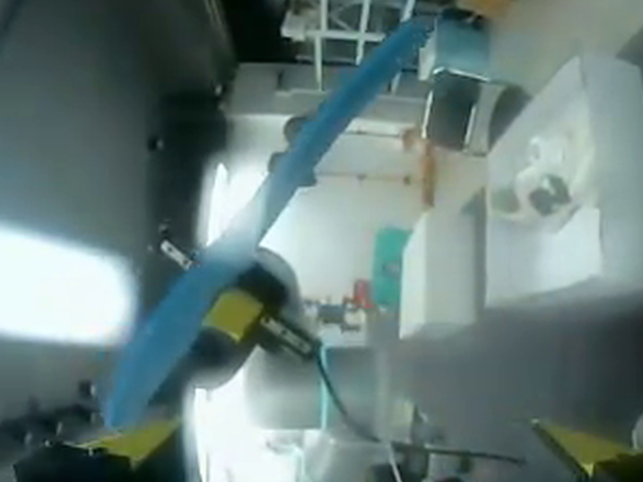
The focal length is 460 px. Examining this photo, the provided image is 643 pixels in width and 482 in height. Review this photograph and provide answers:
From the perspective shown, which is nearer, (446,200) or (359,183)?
(446,200)

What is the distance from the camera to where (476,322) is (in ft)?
3.62

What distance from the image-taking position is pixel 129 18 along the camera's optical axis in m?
3.69

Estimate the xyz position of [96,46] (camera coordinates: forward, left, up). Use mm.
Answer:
(3351, 1956, 1659)

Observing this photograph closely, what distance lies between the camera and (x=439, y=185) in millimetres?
4795

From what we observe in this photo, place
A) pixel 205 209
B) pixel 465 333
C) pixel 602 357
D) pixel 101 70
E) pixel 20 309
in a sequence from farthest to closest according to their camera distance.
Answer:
pixel 205 209 > pixel 101 70 > pixel 20 309 > pixel 465 333 > pixel 602 357

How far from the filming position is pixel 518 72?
2.73 metres

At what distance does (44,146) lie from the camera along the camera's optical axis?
2964 millimetres

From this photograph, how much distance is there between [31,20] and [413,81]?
390.0 centimetres

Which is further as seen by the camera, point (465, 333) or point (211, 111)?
point (211, 111)

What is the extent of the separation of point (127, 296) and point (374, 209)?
109.40 inches

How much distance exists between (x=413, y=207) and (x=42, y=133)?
3.69 m

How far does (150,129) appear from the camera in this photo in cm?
463.7

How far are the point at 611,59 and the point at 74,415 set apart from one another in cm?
415.1

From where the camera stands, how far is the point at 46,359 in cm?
312.0

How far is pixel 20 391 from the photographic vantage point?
2.76 metres

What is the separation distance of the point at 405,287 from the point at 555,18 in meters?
1.88

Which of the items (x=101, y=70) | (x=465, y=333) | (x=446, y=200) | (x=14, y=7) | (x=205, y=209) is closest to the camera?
(x=465, y=333)

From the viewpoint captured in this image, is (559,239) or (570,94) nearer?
(570,94)

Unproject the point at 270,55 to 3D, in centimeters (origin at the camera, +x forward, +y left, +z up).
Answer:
(522.9, 65.2, 224.3)

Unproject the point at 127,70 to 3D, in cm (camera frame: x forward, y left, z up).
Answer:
(393.5, 189.8, 163.6)

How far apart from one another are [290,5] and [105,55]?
177.1 centimetres

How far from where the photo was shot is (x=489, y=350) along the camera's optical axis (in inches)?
39.09
